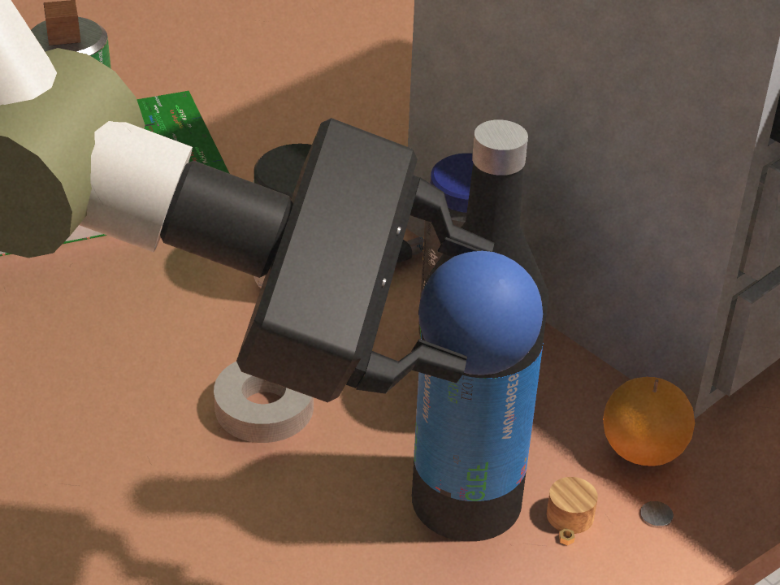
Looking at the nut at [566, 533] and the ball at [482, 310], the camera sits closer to the ball.
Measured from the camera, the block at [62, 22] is 117.5 centimetres away.
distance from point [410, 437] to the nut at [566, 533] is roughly 13.7 centimetres
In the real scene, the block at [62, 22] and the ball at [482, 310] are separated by 56.2 centimetres, point to point.
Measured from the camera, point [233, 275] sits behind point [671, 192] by 19.5 centimetres.
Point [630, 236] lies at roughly 105.6 centimetres from the camera.
